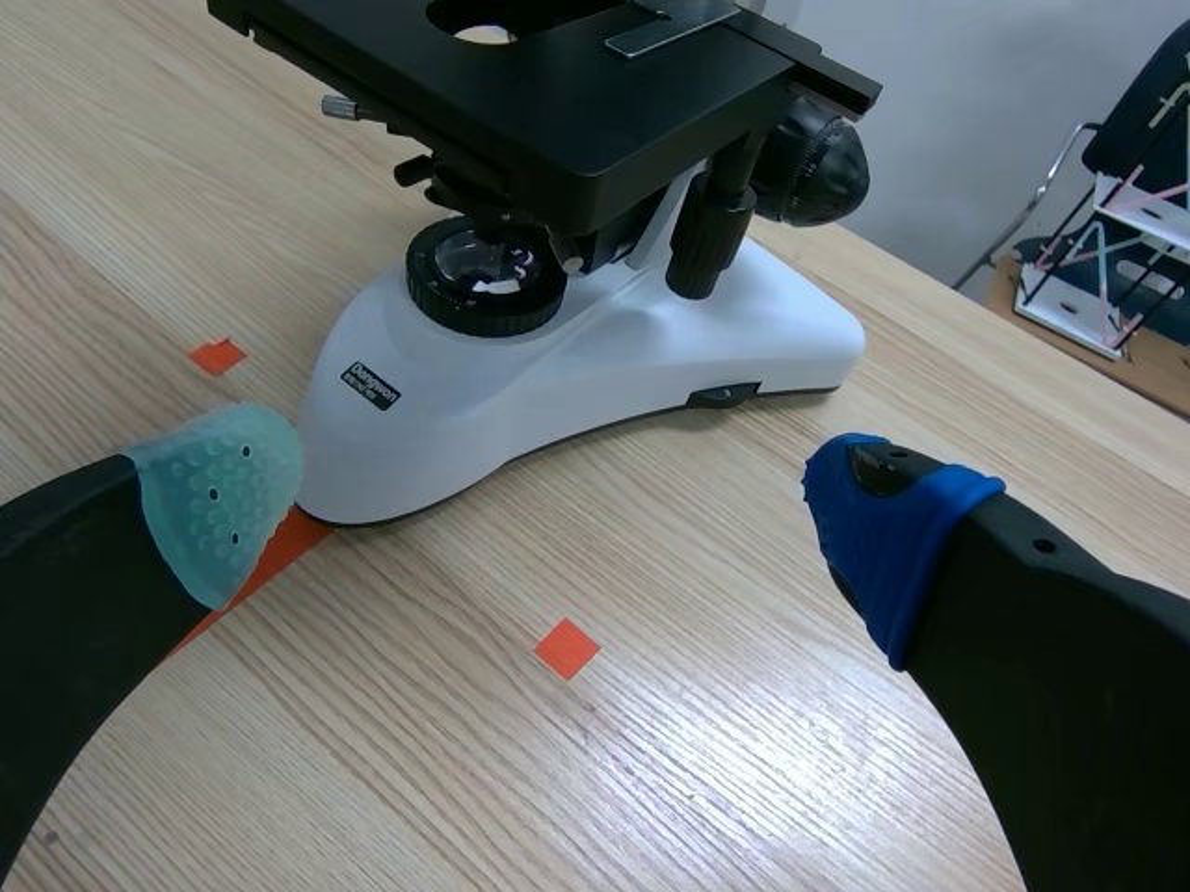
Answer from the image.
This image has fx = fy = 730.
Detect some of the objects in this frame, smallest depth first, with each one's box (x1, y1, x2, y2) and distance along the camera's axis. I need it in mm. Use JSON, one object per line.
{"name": "white and black microscope", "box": [210, 0, 879, 526], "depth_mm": 172}
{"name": "orange tape square", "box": [536, 619, 601, 680], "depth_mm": 286}
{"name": "orange tape strip", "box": [169, 507, 333, 656], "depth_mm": 291}
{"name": "orange tape strip", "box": [190, 338, 247, 377], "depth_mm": 337}
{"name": "black chair", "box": [954, 22, 1190, 344], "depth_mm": 929}

